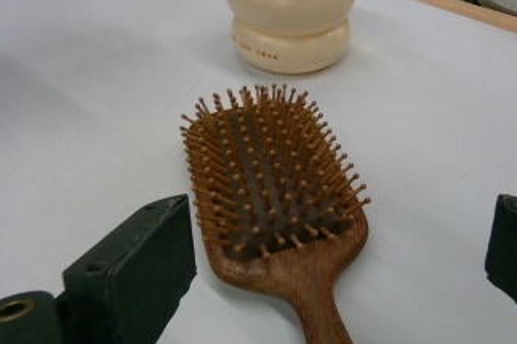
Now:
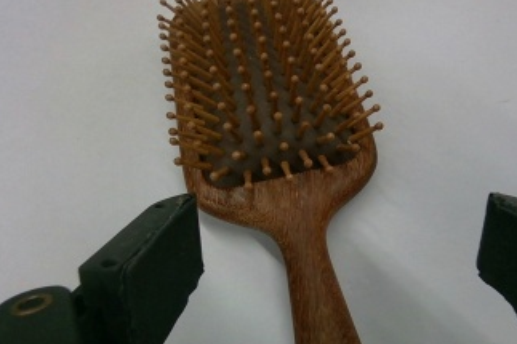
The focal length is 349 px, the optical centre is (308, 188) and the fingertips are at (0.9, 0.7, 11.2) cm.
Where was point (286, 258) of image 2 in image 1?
[302, 317]
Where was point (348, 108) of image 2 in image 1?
[340, 188]
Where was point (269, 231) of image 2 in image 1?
[285, 294]
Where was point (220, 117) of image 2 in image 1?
[236, 201]
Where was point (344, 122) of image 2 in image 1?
[339, 199]
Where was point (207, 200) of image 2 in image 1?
[229, 272]
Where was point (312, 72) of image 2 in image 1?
[310, 162]
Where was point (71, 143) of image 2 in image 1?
[99, 233]
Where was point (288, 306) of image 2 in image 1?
out of view
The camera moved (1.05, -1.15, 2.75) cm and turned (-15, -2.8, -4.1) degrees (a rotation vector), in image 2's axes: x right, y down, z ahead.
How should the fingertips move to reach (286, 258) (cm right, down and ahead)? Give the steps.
Match in image 1: (302, 317)
Lens distortion: small
Without the rotation = (302, 317) rotated by (15, 2.8, 4.1) degrees = (313, 220)
Disparity in y = 220 - 258 = -38 px
Pixels from centre = 220 - 188 = 32 px
Depth = (focal length · move down - pixels from centre · move ahead) / disparity = (349 · (-1.15) - 32 · 2.75) / (-38) = (-401.35 - 88) / (-38) = -489.35 / (-38) = 12.9 cm
Right of the camera = (x - centre x) · depth / focal length = (286 - 308) · 12.9 / 349 = -0.8 cm
Down from the camera = (y - centre y) · depth / focal length = (258 - 188) · 12.9 / 349 = 2.6 cm
Offset = (right, down, depth) - fingertips = (-0.8, 2.6, 12.9) - (0.9, 0.7, 11.2) = (-1.7, 1.9, 1.7) cm
Between the fingers? no
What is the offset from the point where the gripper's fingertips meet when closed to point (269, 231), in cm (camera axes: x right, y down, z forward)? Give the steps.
Match in image 1: (285, 294)
Lens distortion: small
Without the rotation = (285, 294) rotated by (15, 2.8, 4.1) degrees = (299, 198)
Disparity in y = 198 - 231 = -33 px
Pixels from centre = 198 - 188 = 10 px
Depth = (focal length · move down - pixels from centre · move ahead) / disparity = (349 · (-1.15) - 10 · 2.75) / (-33) = (-401.35 - 27.5) / (-33) = -428.85 / (-33) = 13.0 cm
Right of the camera = (x - centre x) · depth / focal length = (269 - 308) · 13.0 / 349 = -1.5 cm
Down from the camera = (y - centre y) · depth / focal length = (231 - 188) · 13.0 / 349 = 1.6 cm
Offset = (right, down, depth) - fingertips = (-1.5, 1.6, 13.0) - (0.9, 0.7, 11.2) = (-2.4, 0.9, 1.8) cm
Between the fingers? maybe
